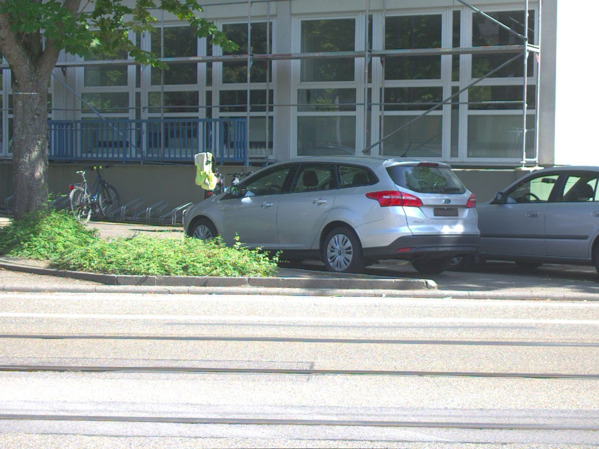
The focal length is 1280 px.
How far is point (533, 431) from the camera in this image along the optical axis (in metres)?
6.91

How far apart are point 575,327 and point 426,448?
517cm

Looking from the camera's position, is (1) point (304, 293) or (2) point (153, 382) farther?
(1) point (304, 293)

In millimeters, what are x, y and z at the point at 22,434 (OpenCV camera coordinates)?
(-1434, 1084, 6648)

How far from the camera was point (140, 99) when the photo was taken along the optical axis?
2766cm

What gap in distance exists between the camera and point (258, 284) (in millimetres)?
13976

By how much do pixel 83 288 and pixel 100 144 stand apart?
14915mm

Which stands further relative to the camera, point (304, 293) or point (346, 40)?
point (346, 40)

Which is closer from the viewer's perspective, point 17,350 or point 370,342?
point 17,350

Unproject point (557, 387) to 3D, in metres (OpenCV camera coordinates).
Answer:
(1.67, 1.05, 8.34)

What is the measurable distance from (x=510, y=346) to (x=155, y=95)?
18341 mm

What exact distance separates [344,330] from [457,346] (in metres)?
1.26

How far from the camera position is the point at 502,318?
40.2 feet

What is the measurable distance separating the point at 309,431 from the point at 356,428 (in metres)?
0.33

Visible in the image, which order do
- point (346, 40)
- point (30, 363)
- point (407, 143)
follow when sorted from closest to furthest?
1. point (30, 363)
2. point (407, 143)
3. point (346, 40)

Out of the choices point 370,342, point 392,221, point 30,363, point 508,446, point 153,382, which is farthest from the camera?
point 392,221

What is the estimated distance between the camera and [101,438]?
6634 mm

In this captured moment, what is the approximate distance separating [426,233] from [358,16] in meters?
11.0

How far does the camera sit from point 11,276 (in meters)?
15.4

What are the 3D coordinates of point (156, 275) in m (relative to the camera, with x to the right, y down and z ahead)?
(-1.58, 0.57, 14.17)

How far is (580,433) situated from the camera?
6852mm

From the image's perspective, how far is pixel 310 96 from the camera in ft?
85.2

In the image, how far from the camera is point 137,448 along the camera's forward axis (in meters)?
6.44
